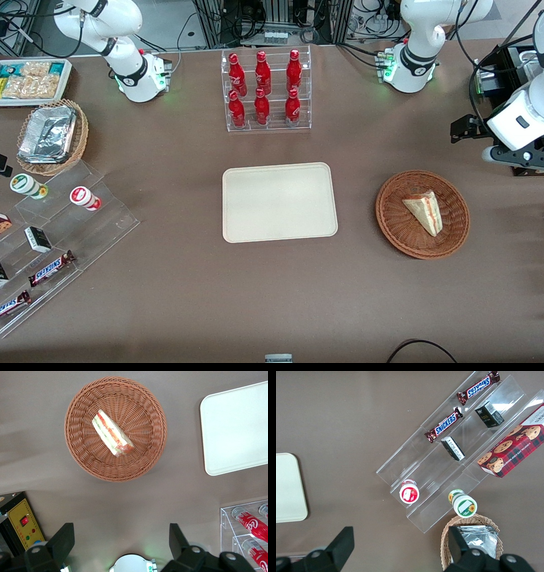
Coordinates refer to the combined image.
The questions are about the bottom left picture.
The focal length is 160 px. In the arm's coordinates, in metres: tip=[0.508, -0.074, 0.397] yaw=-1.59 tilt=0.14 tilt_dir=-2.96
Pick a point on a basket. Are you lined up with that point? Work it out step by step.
Basket: pixel (84, 454)
Where the gripper would land: (127, 454)
Offset right in the image: about -0.134 m
Offset up in the image: about 0.003 m
Image right, in the arm's axes = (cos(yaw), sin(yaw)) = (cos(-1.59), sin(-1.59)) = (-0.019, -1.000)
Image up, in the arm's axes = (-sin(yaw), cos(yaw)) = (1.000, -0.019)
Move = offset right * image right + offset up * image up = -0.134 * (-0.019, -1.000) + 0.003 * (1.000, -0.019) = (0.006, 0.134) m
Target = tip + move = (0.508, -0.074) + (0.006, 0.134) = (0.514, 0.060) m
Distance to move = sqrt(0.006^2 + 0.134^2) = 0.134 m
Lined up (within 0.02 m)? 0.134 >= 0.02, so no
